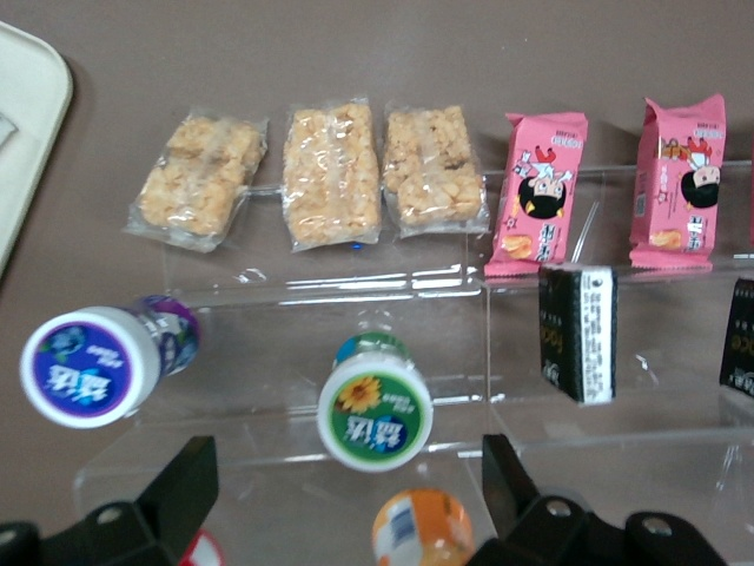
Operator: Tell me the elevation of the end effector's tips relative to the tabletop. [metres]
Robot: 0.229
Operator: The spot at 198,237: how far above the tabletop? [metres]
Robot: 0.058
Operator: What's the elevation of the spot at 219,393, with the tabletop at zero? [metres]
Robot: 0.000
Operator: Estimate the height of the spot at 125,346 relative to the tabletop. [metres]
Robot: 0.173
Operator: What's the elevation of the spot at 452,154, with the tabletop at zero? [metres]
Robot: 0.039
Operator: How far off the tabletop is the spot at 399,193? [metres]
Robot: 0.049
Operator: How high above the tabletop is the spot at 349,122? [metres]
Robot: 0.033
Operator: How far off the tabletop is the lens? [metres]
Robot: 0.380
